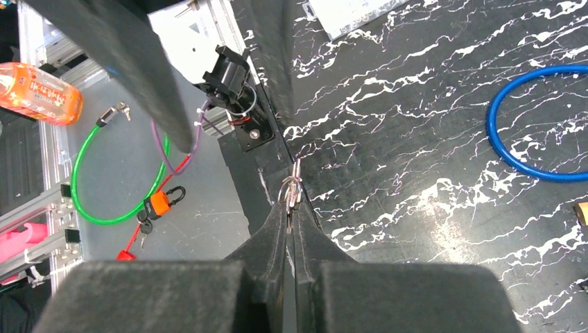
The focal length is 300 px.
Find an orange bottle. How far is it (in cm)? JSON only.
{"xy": [37, 95], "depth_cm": 64.6}
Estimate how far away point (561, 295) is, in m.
0.39
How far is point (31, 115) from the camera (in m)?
0.67
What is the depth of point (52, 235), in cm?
65.1
